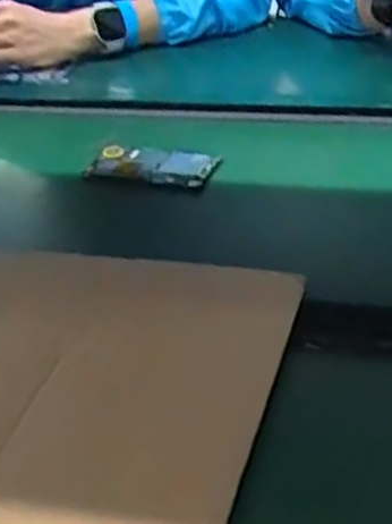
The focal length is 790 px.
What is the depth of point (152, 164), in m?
0.736
